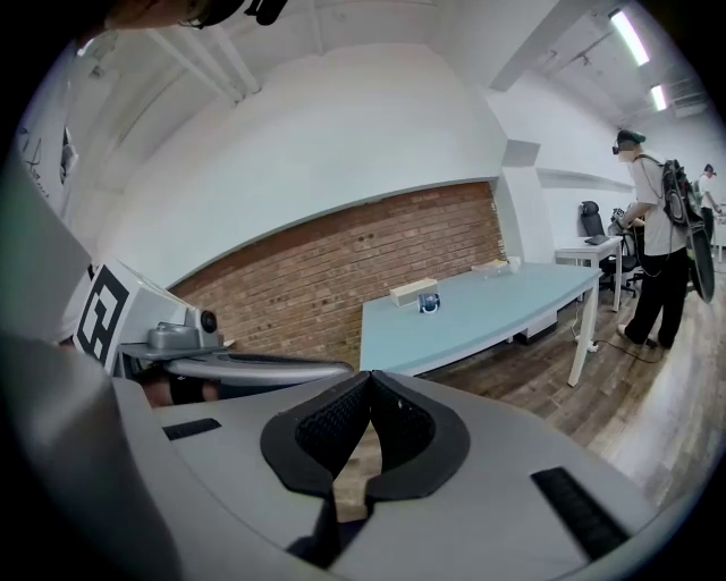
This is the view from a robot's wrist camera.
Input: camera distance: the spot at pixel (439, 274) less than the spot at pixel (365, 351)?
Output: no
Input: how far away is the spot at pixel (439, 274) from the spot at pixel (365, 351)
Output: ~0.878 m
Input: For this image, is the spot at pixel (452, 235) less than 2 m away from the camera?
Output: yes
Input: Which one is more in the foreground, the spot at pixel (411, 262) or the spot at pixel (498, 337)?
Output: the spot at pixel (498, 337)
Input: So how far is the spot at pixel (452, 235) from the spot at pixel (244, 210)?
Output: ~1.469 m
